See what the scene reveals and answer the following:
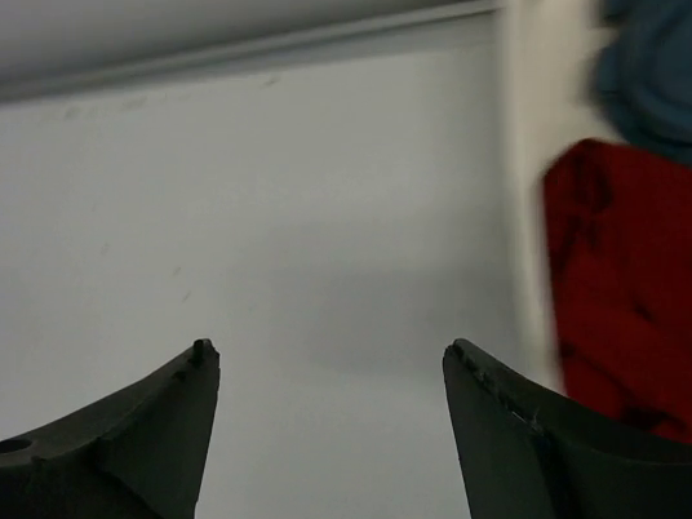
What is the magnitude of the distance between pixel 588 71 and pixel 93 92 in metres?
0.468

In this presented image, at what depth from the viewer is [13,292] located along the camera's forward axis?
0.536 m

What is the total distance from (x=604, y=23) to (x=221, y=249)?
14.01 inches

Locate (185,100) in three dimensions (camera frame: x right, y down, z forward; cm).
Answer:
(-15.4, -15.3, 48.6)

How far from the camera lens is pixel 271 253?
1.479 ft

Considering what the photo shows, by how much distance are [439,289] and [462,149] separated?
0.373 ft

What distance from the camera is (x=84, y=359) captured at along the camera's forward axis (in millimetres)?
504

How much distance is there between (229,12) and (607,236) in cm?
36.9

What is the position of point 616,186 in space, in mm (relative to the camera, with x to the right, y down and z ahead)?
(176, -47, 332)

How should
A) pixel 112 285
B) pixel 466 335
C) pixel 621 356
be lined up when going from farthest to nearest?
pixel 112 285, pixel 466 335, pixel 621 356

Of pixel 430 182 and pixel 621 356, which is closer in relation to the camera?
pixel 621 356

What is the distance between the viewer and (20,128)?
0.547 m

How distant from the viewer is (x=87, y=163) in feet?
1.696

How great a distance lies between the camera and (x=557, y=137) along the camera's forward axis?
0.379 meters

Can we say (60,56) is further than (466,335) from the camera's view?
Yes

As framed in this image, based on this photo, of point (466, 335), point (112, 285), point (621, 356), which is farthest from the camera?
point (112, 285)

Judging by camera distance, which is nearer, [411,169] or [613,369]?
[613,369]

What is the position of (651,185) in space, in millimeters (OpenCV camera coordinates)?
(197, -48, 329)

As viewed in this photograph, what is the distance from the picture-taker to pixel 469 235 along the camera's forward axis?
403 mm

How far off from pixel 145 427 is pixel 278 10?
0.450m

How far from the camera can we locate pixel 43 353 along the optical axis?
52.0cm

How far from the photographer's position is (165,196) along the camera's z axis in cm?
48.7

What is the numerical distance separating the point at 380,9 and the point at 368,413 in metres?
0.353
